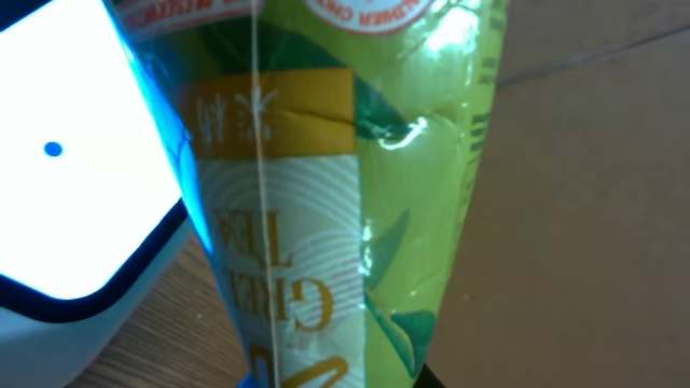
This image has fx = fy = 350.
Estimate, in the real 3D scene, the distance from the surface at [534, 94] to the surface at [563, 32].
Answer: about 3.2 cm
camera to the surface at [562, 96] distance pls
Answer: about 18.0 cm
Guess how far the surface at [194, 346] is from the lens.
Answer: about 19.9 cm
Which sits closer to the camera, the surface at [534, 94] or the surface at [54, 327], in this frame?
Answer: the surface at [54, 327]
Depth estimate for the surface at [555, 271], please.
Answer: about 28.4 cm
what depth is the surface at [563, 32] at
Answer: about 15.9 cm
How far back from the lens is the surface at [648, 259]?
Answer: about 25.0 cm
